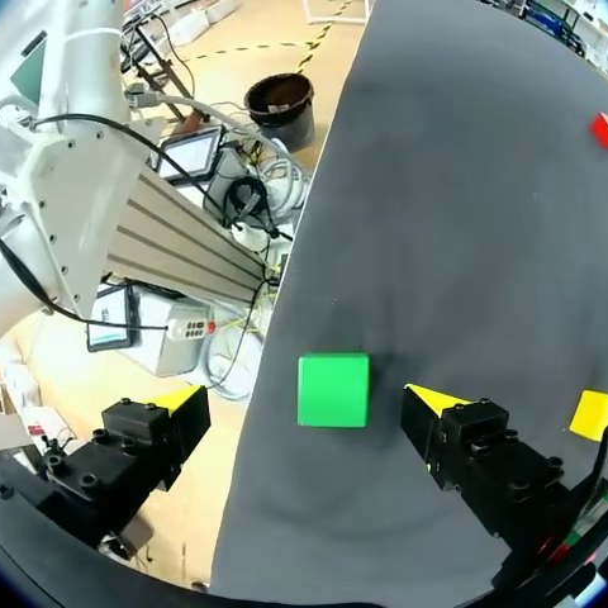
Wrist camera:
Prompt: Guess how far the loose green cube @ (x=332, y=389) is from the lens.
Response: 4.0 in

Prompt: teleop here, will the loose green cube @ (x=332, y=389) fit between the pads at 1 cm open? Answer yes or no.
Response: no

